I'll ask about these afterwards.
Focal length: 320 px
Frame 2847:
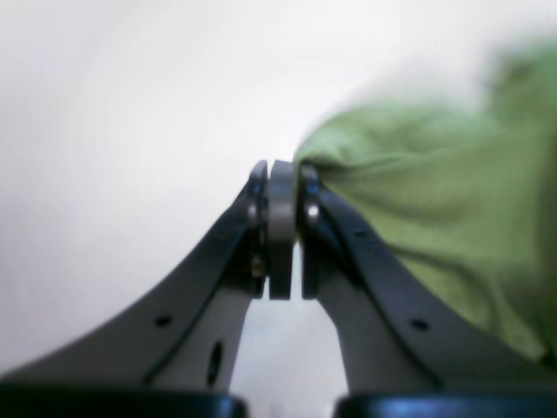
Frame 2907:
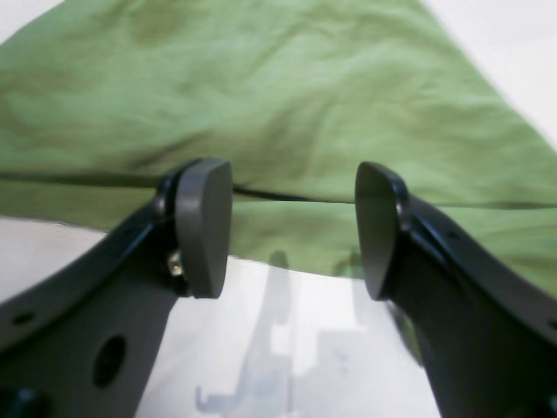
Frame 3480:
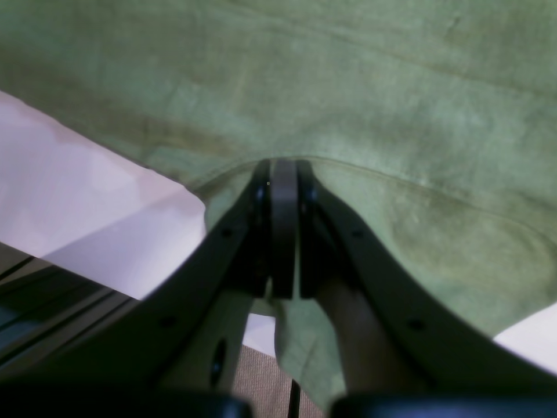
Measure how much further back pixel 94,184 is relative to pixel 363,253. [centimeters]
11.5cm
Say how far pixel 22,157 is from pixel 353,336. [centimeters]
21.5cm
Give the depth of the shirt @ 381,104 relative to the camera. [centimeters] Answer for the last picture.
16.1cm
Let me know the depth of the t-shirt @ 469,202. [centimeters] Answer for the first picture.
17.1cm
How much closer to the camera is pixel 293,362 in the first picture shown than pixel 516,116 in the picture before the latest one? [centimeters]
3.1cm
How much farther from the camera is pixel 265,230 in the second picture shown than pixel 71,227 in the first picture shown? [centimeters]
3.6cm
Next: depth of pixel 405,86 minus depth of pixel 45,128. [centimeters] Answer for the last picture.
-3.0cm
